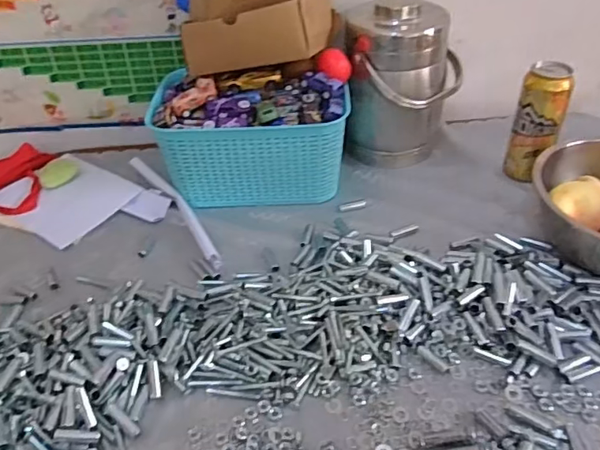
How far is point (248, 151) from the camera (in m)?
0.708
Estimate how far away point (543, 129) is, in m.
0.720
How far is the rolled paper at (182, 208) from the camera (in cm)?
75.8
